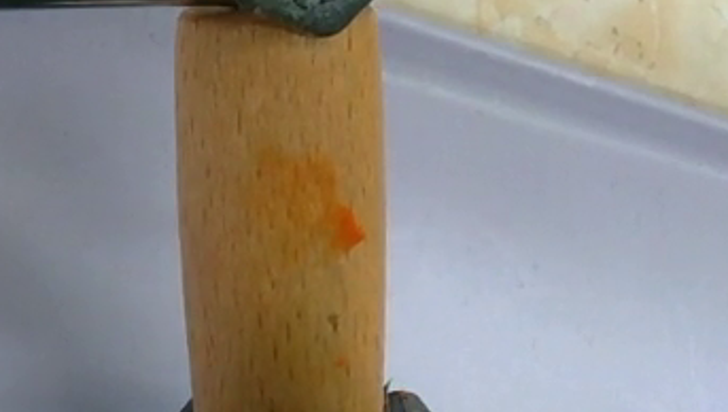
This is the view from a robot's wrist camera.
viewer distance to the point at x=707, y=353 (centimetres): 20.3
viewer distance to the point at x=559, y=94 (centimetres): 20.3
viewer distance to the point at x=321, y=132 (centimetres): 9.3
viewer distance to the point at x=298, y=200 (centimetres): 9.5
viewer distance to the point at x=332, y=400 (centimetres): 10.3
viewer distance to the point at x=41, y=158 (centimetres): 16.6
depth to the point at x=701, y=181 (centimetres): 20.9
